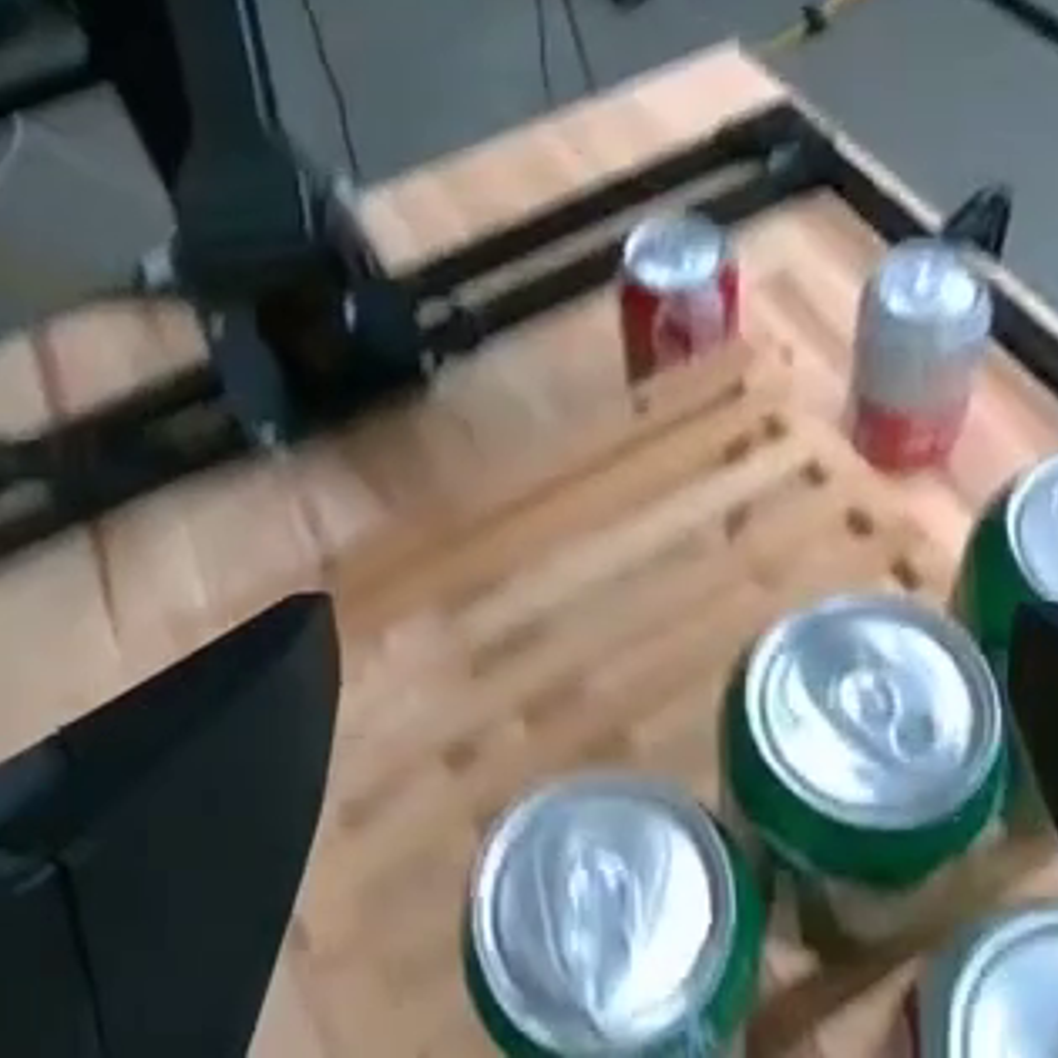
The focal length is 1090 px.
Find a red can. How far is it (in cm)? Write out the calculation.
Position in the image: (680, 290)
Edges: (619, 298), (737, 298)
Size in the image = 737 - 619 = 118 px
Physical size ≈ 6.1 cm
Distance = focal length · physical size / size in the image = 1090 · 6.1 / 118 = 56.3 cm
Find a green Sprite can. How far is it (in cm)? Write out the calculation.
Position in the image: (864, 703)
Edges: (790, 619), (935, 869)
Size in the image = √((935 - 790)² + (869 - 619)²) = 289 px
Physical size ≈ 6.0 cm
Distance = focal length · physical size / size in the image = 1090 · 6.0 / 289 = 22.6 cm
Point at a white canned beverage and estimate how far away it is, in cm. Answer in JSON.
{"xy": [1022, 992], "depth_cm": 19.8}
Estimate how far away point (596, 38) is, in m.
2.350
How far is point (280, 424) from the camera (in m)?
0.658
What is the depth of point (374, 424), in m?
0.672
